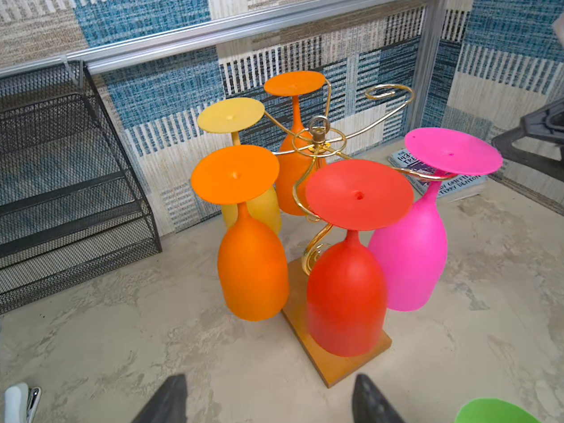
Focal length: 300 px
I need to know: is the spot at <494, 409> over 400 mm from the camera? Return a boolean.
False
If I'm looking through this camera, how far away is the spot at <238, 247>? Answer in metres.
Maybe 0.293 m.
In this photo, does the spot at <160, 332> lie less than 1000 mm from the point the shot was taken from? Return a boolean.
True
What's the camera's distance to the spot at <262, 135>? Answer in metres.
It's about 0.716 m away.
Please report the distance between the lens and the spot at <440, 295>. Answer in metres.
That's 0.532 m.
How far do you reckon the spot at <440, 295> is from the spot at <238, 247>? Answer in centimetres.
Roughly 41.2 cm.
